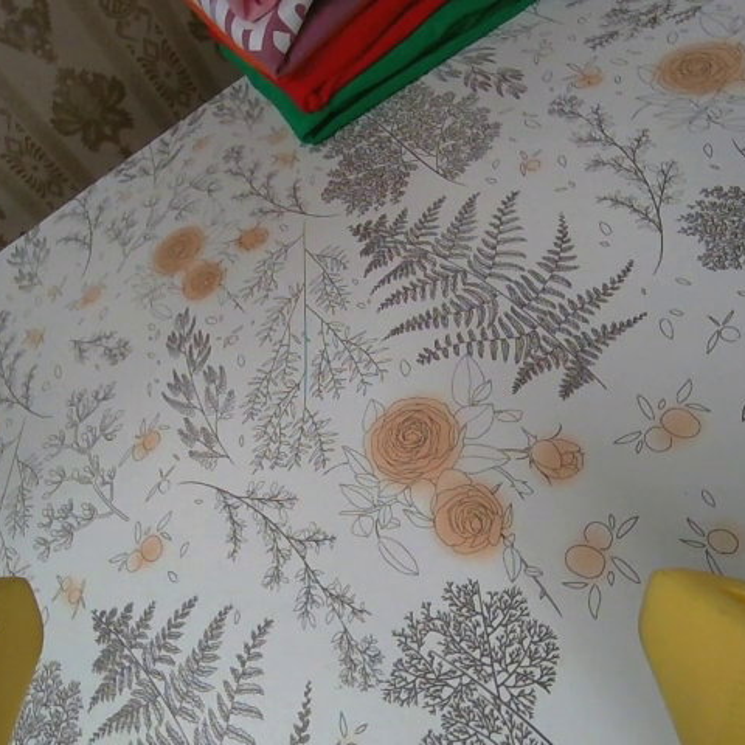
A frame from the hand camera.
| up-down alignment to the cloth at (x=461, y=22), tool frame | 11 centimeters up |
| jaw tips to the cloth at (x=461, y=22) forward along the gripper's axis | 36 centimeters |
| lateral correction for the cloth at (x=461, y=22) | right |
